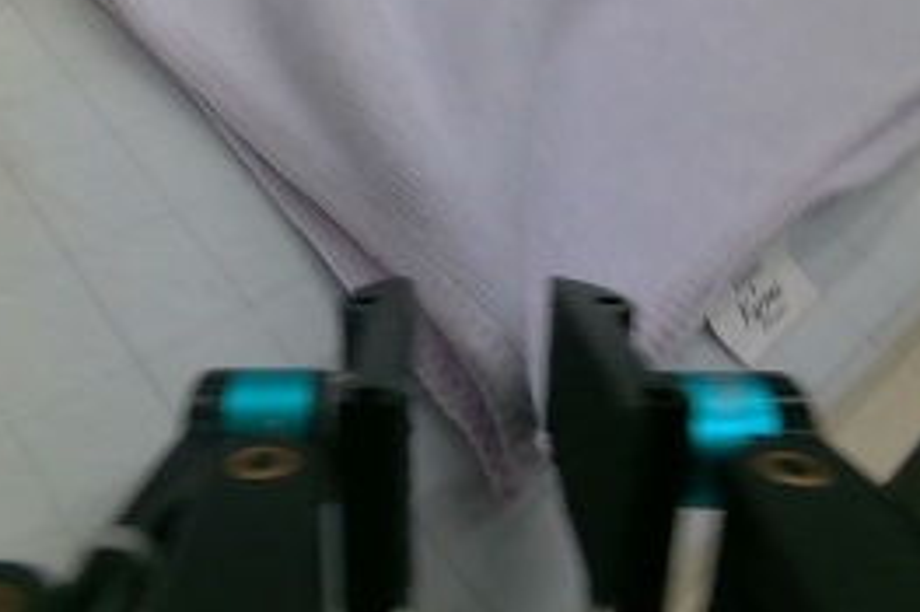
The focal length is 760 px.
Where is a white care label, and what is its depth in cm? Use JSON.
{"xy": [767, 299], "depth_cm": 15.2}
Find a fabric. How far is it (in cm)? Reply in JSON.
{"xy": [536, 85], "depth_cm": 16.3}
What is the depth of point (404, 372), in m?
0.08
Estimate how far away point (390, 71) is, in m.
0.14
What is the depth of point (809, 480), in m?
0.07
